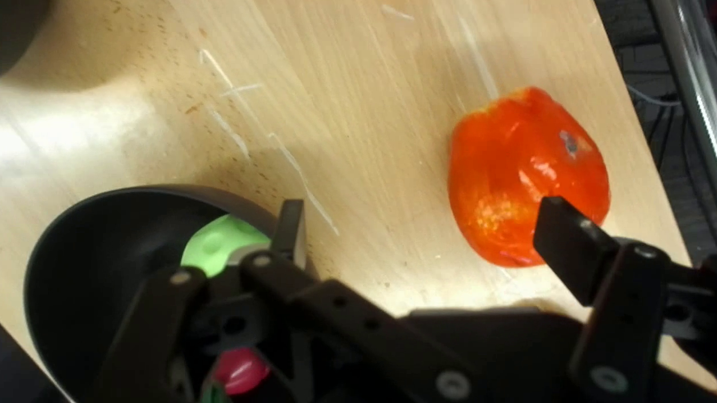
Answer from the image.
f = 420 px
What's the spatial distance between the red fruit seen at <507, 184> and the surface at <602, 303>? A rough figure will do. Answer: 12 cm
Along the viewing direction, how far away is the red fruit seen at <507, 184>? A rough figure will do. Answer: 20 cm
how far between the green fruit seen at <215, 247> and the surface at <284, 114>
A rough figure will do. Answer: 9 cm
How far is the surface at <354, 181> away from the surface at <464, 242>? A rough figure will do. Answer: 8 cm
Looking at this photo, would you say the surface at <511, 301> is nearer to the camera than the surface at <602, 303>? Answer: No
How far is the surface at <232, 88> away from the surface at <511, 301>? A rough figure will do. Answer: 23 cm
